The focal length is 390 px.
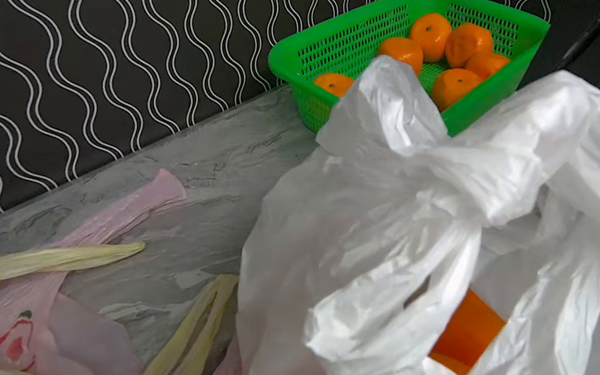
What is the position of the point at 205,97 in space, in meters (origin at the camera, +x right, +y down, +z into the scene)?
(-0.136, -0.127, 0.644)

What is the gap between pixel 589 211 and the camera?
0.357 feet

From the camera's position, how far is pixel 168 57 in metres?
0.589

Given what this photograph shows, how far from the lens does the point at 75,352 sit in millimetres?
368

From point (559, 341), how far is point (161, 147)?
54.5cm

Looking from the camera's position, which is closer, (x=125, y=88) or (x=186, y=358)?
(x=186, y=358)

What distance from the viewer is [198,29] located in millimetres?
597

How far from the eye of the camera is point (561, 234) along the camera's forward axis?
125 millimetres

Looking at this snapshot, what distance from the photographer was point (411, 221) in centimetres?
10.0

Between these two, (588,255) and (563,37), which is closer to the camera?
(588,255)

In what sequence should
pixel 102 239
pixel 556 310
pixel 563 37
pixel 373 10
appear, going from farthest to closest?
pixel 373 10, pixel 102 239, pixel 563 37, pixel 556 310

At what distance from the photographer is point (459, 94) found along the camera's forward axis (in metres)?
0.508

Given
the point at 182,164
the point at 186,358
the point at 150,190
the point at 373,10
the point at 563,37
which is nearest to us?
the point at 563,37

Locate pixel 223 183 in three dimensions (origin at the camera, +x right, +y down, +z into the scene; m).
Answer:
(-0.089, -0.003, 0.510)

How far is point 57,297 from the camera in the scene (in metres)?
0.412

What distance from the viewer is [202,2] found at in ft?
1.914

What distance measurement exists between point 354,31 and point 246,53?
0.173 metres

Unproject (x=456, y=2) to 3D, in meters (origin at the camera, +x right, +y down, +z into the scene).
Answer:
(0.269, -0.296, 0.643)

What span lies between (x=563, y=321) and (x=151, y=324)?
13.91 inches

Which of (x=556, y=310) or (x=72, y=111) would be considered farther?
(x=72, y=111)

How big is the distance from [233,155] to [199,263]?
0.168 metres

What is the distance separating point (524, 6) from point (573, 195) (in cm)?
73.5

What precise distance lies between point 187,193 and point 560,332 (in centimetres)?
44.9
